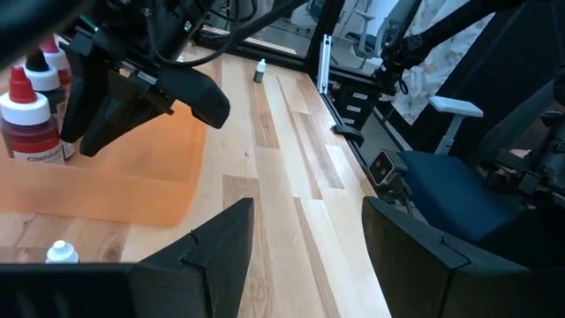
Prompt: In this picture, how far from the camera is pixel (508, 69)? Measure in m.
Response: about 1.721 metres

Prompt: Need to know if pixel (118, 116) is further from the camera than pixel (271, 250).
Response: no

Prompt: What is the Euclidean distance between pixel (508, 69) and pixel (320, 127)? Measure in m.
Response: about 1.817 metres

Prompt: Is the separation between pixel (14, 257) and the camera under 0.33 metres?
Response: yes

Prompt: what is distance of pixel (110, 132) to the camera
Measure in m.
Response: about 0.241 metres

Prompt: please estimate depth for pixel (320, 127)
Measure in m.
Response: about 0.551 metres

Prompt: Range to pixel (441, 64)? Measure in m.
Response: about 2.383 metres

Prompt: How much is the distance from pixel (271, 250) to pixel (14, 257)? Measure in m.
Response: about 0.210 metres

